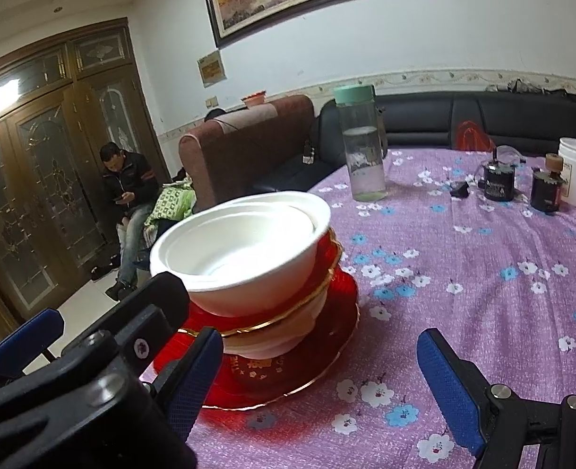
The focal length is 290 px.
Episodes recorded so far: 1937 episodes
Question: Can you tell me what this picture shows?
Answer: A robot gripper is near a stack of white bowls and red dishes on a table with a floral cloth, while a person sits by the ornate doors in the background of the room.

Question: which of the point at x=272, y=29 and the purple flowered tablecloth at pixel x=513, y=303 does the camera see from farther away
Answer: point at x=272, y=29

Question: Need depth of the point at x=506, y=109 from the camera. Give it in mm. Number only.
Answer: 1051

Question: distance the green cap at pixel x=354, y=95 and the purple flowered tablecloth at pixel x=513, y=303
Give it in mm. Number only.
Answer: 378

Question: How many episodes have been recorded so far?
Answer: So far, 1937 episodes have been recorded.

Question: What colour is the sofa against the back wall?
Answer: Black

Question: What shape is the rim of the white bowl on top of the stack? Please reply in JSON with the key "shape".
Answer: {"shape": "round"}

